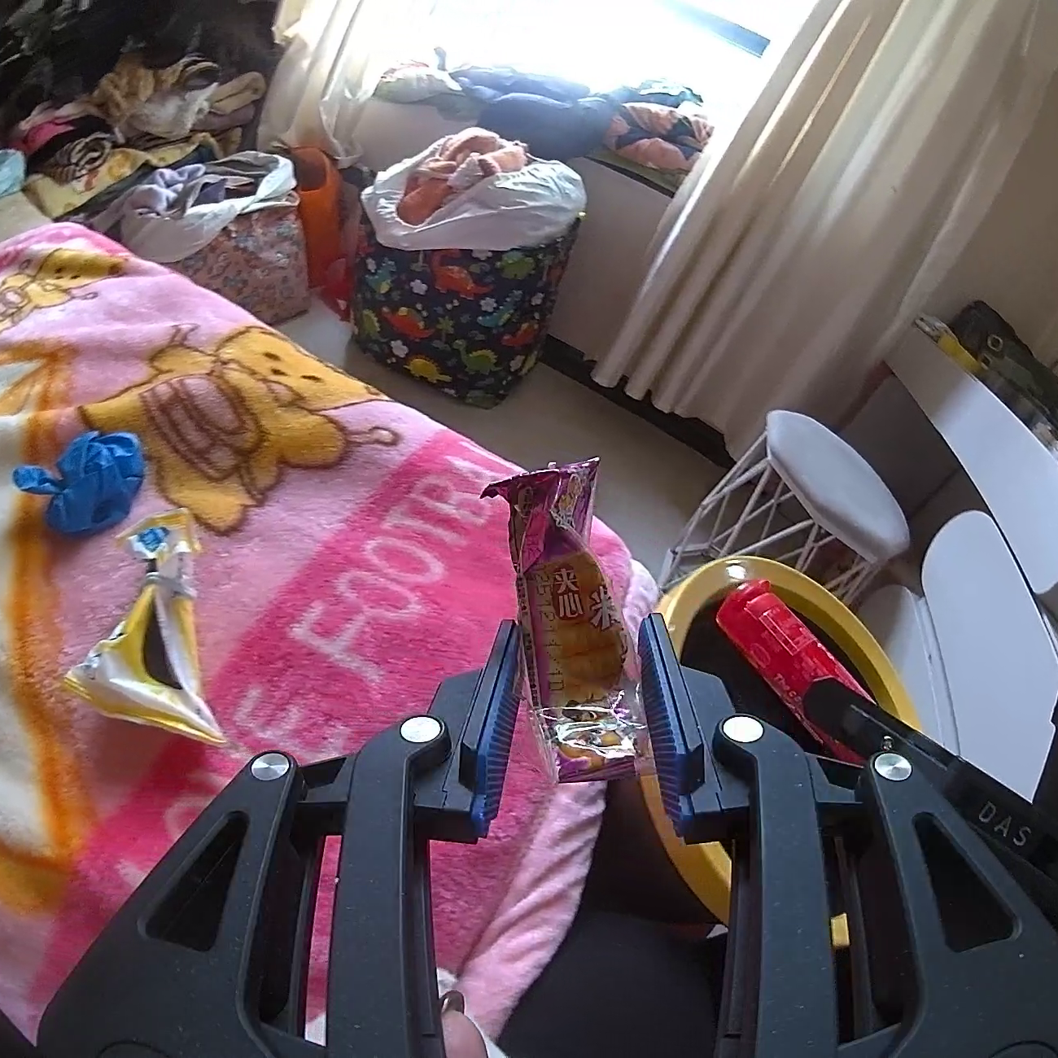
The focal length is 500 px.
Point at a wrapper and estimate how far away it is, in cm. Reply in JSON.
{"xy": [586, 718], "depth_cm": 10.7}
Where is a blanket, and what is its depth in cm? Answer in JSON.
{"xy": [356, 570], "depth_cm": 24.4}
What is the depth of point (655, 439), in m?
1.47
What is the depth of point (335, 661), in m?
0.21
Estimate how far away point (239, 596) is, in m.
0.20
